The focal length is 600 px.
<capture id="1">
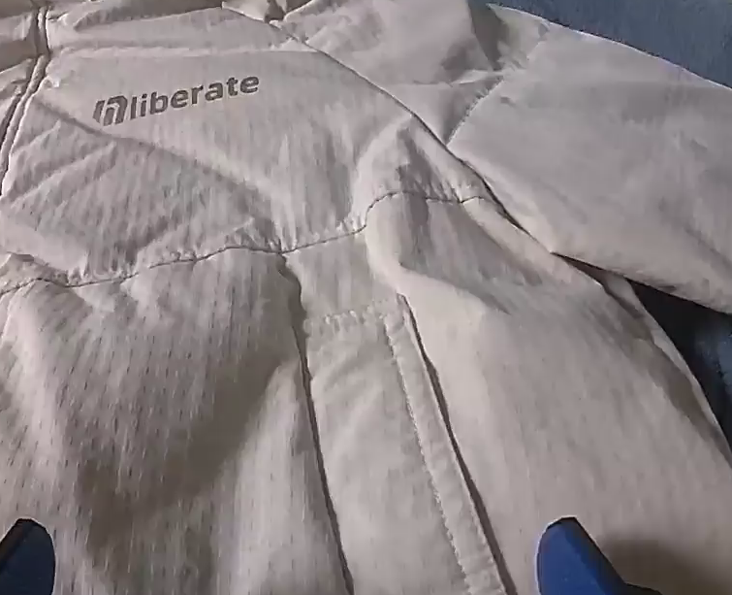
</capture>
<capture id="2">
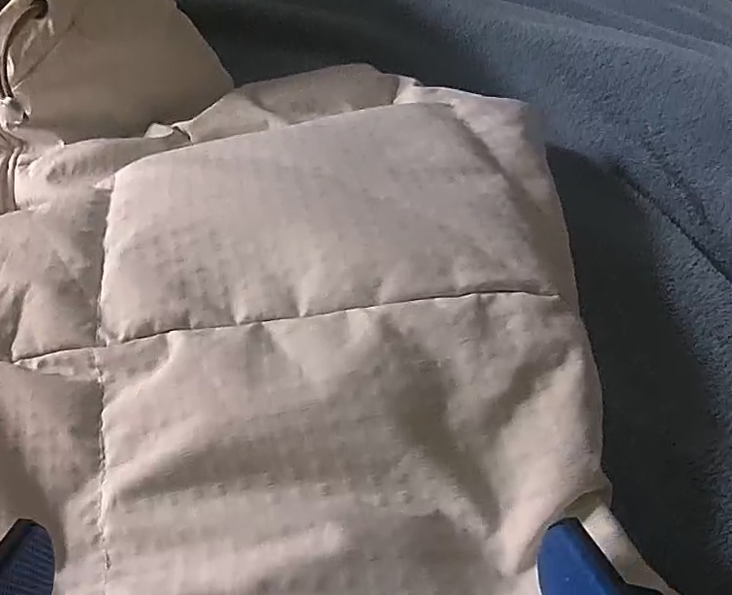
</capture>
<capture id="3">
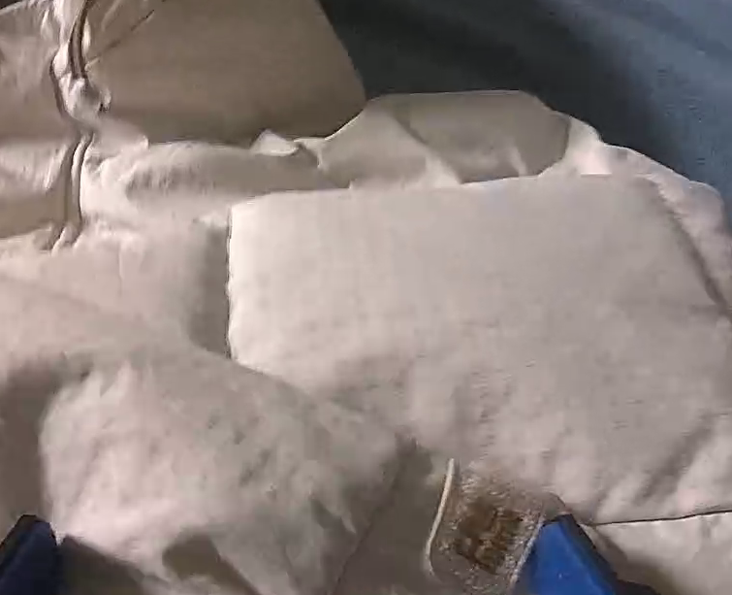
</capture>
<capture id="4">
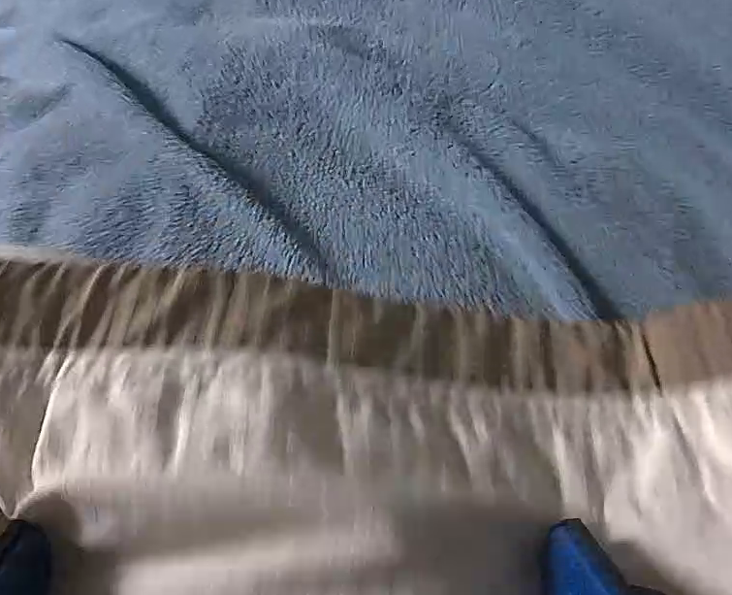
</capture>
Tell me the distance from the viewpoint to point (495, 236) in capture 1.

17.2cm

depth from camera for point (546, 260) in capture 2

17.4cm

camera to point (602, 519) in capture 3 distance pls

10.9cm

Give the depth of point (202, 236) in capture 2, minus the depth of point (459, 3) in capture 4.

-7.6cm

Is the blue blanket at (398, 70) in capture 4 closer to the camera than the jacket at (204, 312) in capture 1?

nope

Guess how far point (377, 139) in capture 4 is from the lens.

22.7cm

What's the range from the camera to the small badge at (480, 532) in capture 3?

10.6cm

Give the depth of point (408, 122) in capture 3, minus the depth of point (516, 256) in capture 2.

5.2cm

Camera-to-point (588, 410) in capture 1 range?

13.2cm

